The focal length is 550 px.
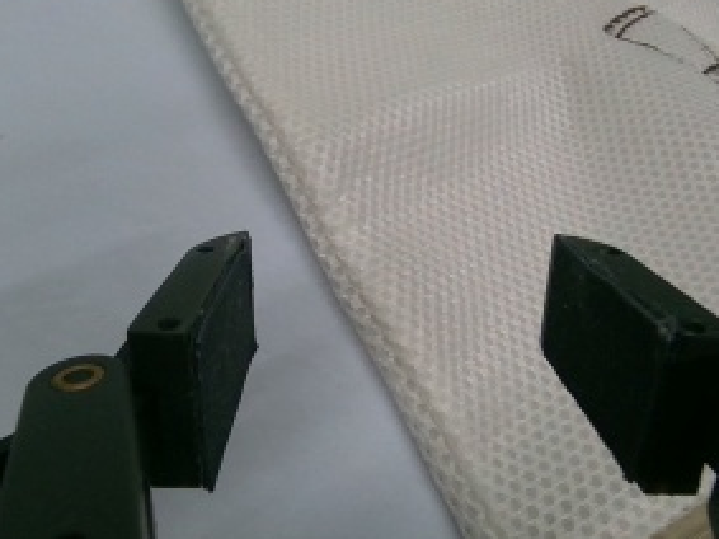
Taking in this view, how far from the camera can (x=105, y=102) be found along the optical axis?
172 mm

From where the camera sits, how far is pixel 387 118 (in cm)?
19.6

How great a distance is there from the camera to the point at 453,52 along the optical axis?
22.2 centimetres

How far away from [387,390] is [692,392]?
0.093 m

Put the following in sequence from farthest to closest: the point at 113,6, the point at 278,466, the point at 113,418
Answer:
the point at 113,6
the point at 278,466
the point at 113,418

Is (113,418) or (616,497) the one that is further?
(616,497)

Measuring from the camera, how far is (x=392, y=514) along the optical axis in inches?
5.70

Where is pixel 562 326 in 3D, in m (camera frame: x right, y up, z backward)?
(0.036, -0.010, -0.100)

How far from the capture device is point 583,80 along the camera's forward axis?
0.236 m

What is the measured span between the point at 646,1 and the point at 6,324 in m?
0.311

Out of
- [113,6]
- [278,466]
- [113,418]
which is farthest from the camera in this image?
[113,6]

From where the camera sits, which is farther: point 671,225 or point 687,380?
point 671,225

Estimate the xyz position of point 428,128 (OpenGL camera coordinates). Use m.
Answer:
(0.025, 0.051, -0.200)

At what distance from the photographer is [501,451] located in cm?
15.6

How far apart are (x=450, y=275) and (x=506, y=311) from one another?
21mm

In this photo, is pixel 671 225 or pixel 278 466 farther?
pixel 671 225

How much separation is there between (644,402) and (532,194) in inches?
5.29

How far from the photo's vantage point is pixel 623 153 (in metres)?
0.221

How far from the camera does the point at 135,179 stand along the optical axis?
0.164 m

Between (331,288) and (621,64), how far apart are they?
0.174 metres

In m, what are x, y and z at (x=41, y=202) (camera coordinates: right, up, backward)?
(-0.090, 0.019, -0.153)

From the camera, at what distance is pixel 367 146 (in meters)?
0.189
